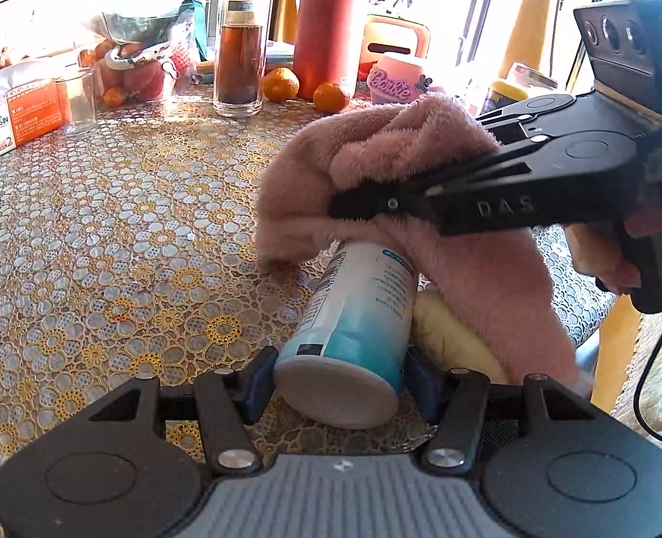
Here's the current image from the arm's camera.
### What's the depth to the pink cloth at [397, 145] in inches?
5.6 inches.

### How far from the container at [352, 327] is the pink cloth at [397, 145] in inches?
3.1 inches.

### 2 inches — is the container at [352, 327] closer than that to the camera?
No.

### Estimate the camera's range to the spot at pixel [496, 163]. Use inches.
5.0 inches.

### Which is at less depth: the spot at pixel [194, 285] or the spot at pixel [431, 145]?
The spot at pixel [431, 145].

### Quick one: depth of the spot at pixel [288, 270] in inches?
8.9 inches.

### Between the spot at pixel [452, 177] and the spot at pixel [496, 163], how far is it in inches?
0.8 inches.

